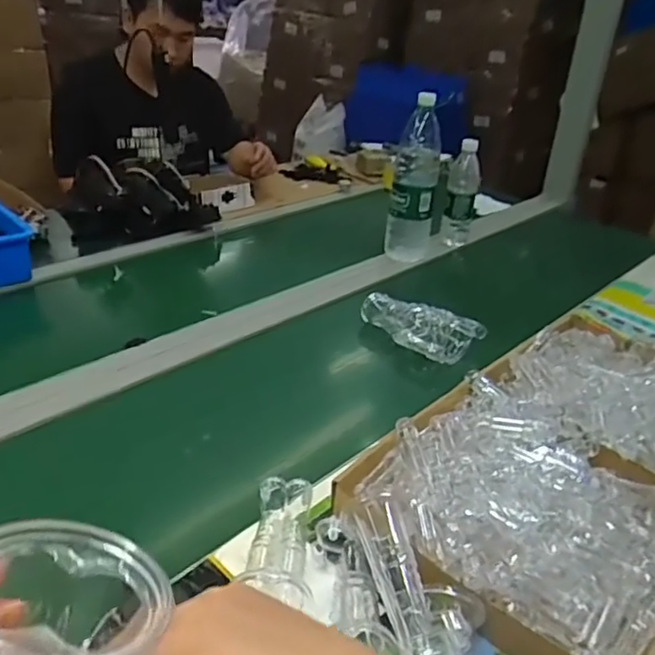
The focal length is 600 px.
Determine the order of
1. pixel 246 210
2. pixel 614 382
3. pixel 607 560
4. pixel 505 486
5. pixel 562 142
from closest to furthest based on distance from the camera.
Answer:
1. pixel 607 560
2. pixel 505 486
3. pixel 614 382
4. pixel 246 210
5. pixel 562 142

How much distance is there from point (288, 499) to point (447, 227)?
0.938 metres

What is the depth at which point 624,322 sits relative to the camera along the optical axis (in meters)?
1.099

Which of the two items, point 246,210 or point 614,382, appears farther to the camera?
point 246,210

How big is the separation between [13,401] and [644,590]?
78.5cm

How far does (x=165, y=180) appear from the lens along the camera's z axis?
1361 millimetres

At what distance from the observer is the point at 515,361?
835 millimetres

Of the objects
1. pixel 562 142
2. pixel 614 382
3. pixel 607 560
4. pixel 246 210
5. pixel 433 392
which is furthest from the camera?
pixel 562 142

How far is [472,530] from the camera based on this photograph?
1.843 ft

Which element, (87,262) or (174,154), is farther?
(174,154)

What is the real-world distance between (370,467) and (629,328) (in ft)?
2.212

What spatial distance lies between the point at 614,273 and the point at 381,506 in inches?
58.92

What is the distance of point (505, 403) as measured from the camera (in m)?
0.682

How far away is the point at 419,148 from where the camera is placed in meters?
1.192

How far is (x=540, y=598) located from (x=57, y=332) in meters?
1.039

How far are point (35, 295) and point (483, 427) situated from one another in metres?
0.909

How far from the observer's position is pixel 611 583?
1.690 ft

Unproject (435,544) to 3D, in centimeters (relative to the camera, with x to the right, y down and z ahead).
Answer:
(10.2, 20.5, 56.9)

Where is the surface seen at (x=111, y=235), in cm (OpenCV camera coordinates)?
(-45.4, -19.3, 126.7)

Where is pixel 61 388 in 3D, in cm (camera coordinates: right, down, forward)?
(-38.4, 8.8, 86.9)

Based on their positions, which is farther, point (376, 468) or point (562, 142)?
point (562, 142)

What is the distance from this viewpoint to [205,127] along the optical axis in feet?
6.056

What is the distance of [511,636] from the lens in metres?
0.501
